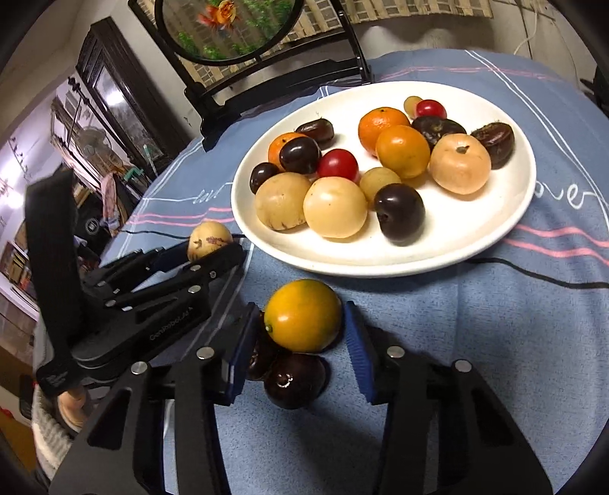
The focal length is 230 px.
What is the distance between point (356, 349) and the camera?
86 millimetres

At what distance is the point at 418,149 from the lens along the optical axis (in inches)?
4.87

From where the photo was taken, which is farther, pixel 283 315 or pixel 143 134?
pixel 143 134

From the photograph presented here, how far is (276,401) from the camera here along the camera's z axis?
96 millimetres

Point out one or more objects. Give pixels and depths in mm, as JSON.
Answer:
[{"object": "orange-yellow fruit", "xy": [303, 315], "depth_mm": 102}]

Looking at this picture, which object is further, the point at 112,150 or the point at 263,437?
the point at 112,150

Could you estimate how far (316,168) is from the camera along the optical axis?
16.4 cm

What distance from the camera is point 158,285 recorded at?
0.114 m

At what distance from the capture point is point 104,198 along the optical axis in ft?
4.556

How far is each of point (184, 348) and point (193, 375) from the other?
0.115 metres

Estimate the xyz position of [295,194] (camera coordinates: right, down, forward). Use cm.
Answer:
(-0.4, -3.5, 15.0)

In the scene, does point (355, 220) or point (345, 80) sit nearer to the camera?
point (355, 220)

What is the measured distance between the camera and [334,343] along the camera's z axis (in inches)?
4.61

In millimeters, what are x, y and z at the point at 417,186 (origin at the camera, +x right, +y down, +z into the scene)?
(82, -44, 146)

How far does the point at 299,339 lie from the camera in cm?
10.1

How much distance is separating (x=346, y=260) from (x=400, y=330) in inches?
1.99

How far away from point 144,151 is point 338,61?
5.499 ft

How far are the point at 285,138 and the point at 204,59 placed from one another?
347 millimetres
